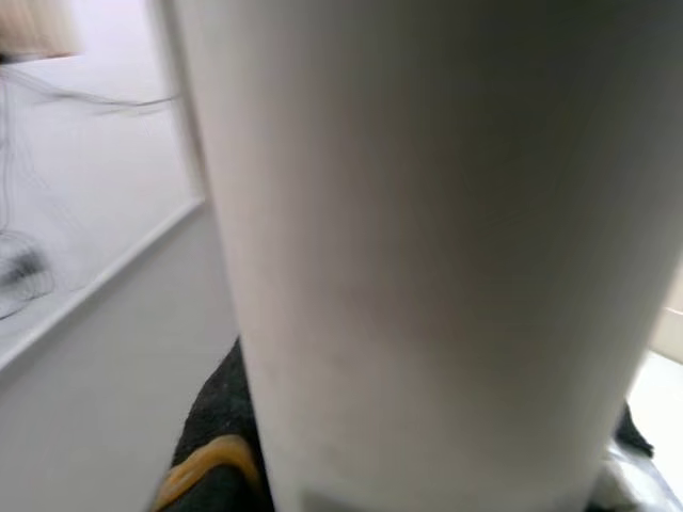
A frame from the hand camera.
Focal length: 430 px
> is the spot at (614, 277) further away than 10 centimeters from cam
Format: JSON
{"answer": false}
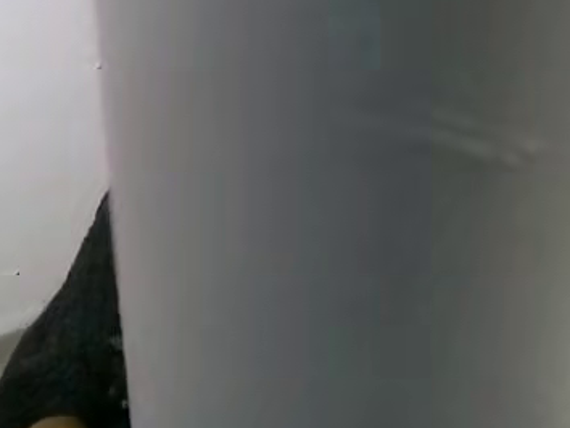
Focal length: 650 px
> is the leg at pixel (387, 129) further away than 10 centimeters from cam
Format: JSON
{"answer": false}
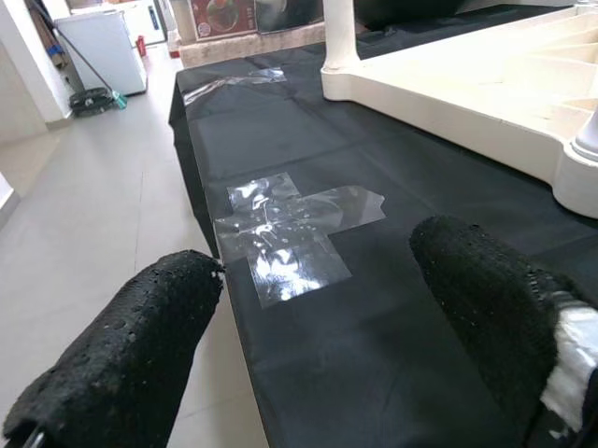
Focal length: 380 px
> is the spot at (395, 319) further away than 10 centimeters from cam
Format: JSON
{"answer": true}
